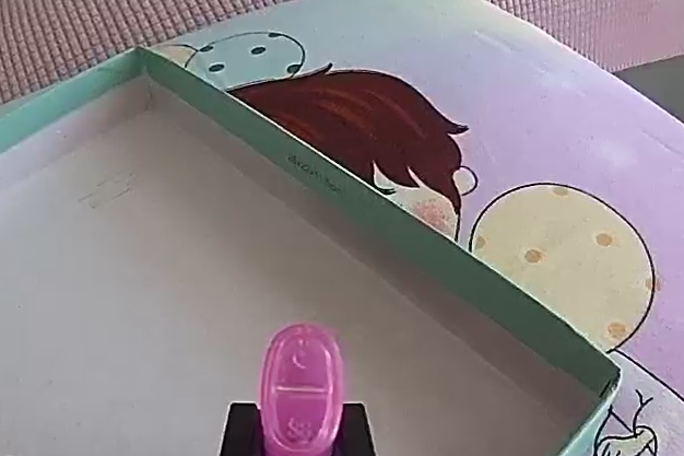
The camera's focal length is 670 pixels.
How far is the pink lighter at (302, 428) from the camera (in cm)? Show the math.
Real size ≈ 1.2 cm
Edge pixels: (261, 428), (338, 428)
Apparent size = 338 - 261 = 77 px
Distance from the camera = focal length * real size / apparent size = 670 * 1.2 / 77 = 10.4 cm
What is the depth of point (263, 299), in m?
0.208
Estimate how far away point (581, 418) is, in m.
0.157
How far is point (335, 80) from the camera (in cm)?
28.2
